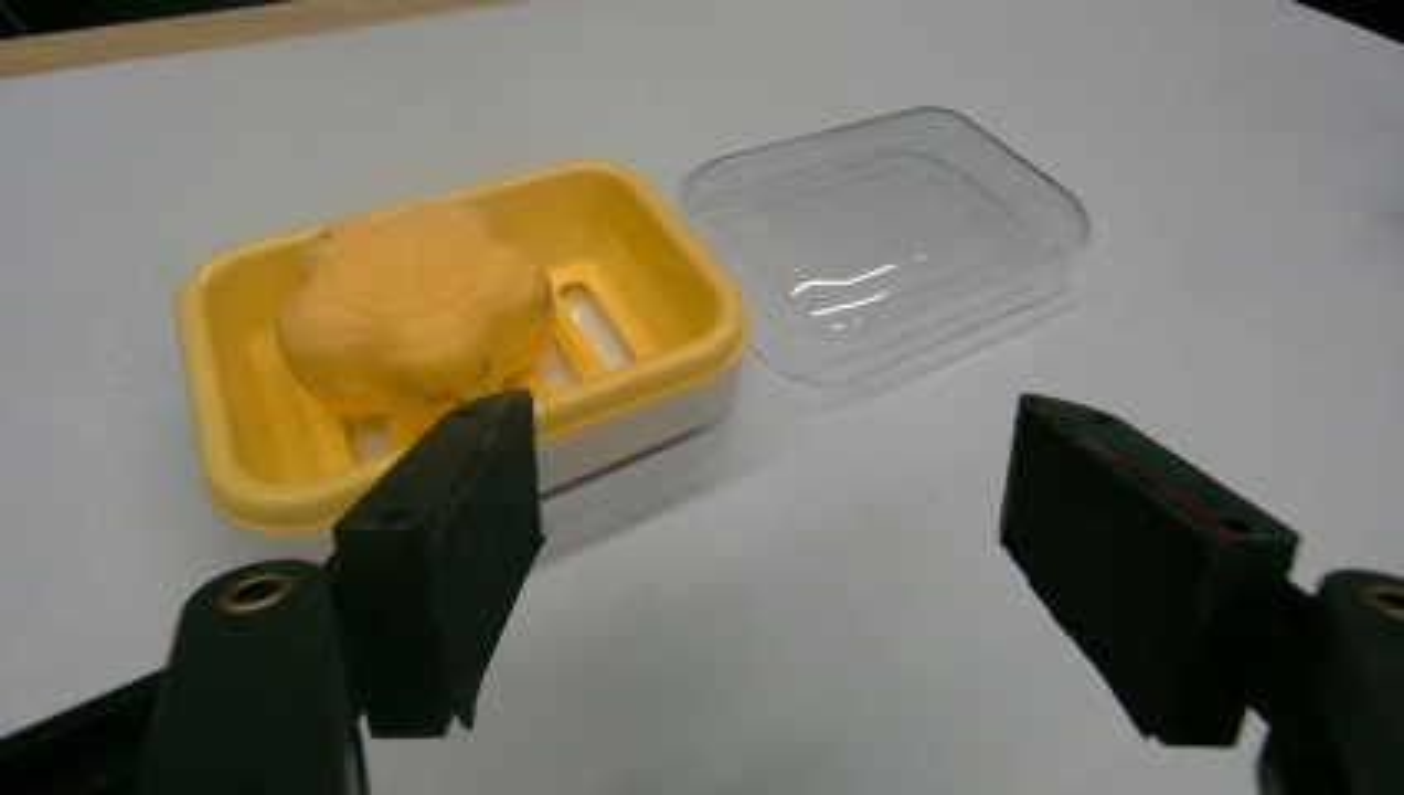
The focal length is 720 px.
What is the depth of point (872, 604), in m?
0.176
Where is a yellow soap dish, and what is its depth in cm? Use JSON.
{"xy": [630, 382], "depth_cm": 16.9}
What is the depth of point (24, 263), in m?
0.229
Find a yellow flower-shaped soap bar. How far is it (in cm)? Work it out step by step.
Location: (422, 306)
Endpoints: (290, 370), (524, 253)
Span in pixels = sqrt((524 - 290)^2 + (370 - 253)^2) = 262 px
Real span ≈ 6.1 cm
Distance from the camera = focal length * real span / span in pixels = 720 * 6.1 / 262 = 16.8 cm
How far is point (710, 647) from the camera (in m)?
0.166
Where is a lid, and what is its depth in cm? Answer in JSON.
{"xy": [889, 233], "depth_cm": 26.8}
